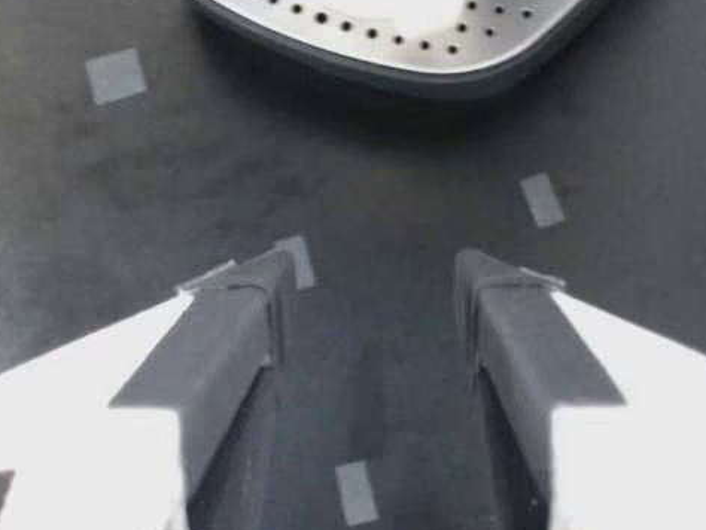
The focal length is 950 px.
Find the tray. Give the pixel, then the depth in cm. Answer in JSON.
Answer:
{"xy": [341, 20], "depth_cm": 32.5}

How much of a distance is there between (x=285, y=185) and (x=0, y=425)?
0.898 feet

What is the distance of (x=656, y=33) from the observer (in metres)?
0.353

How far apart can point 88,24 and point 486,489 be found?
0.741 ft

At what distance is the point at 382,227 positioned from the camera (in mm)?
334

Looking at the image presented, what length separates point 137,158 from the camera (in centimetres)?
34.6

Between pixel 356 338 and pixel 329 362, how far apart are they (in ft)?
0.040

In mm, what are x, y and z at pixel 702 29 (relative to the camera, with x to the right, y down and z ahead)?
(130, -88, 352)

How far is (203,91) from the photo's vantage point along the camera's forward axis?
353mm

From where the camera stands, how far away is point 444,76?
31.6cm

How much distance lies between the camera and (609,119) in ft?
1.124

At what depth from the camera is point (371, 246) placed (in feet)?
1.090

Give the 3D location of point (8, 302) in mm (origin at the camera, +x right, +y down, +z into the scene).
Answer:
(-120, 13, 330)

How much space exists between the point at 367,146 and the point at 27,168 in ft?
0.405

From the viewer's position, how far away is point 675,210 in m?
0.331
